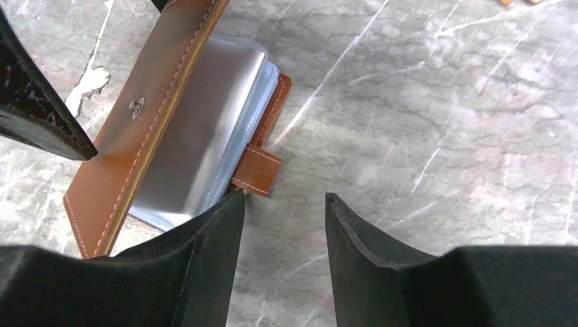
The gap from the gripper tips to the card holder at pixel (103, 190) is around 3.0 inches.
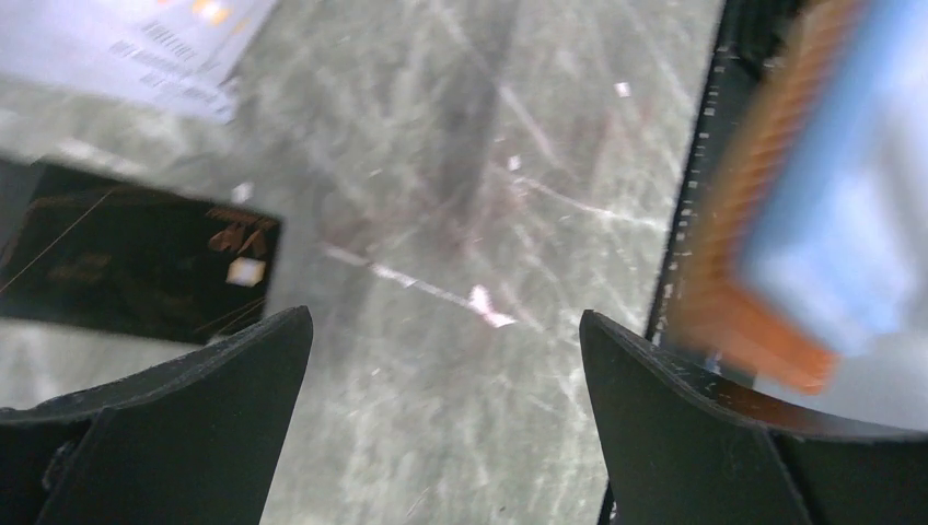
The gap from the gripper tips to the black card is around 4.9 inches.
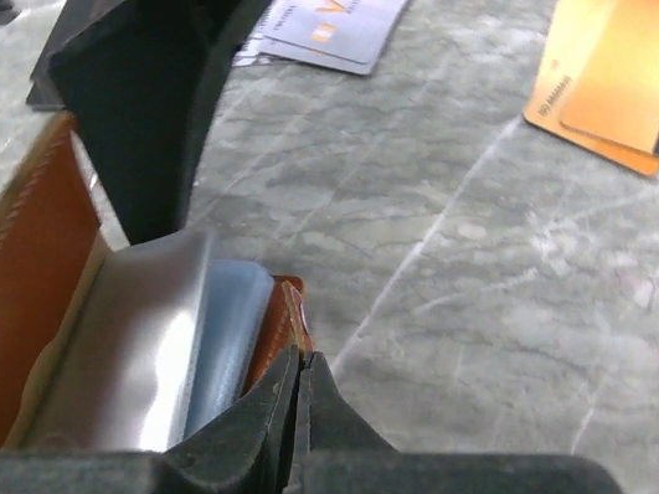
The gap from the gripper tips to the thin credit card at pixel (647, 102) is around 7.0 inches.
